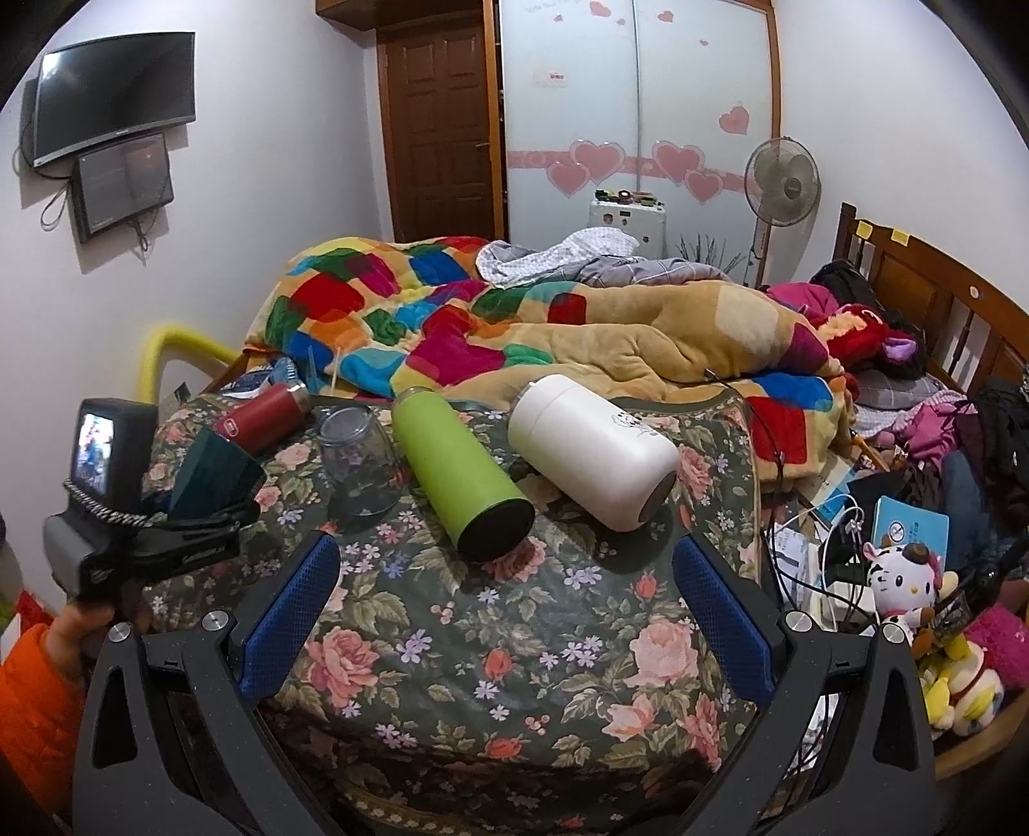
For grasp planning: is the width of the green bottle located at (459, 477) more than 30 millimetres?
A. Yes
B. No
A
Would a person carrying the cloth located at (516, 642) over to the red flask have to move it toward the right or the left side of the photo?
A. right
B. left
B
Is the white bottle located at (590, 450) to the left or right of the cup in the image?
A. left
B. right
B
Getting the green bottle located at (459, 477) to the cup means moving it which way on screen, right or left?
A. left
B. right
A
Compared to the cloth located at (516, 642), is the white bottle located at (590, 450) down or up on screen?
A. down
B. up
B
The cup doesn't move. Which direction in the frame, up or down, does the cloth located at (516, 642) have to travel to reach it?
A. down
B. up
B
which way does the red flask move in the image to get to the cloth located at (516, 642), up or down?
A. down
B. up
A
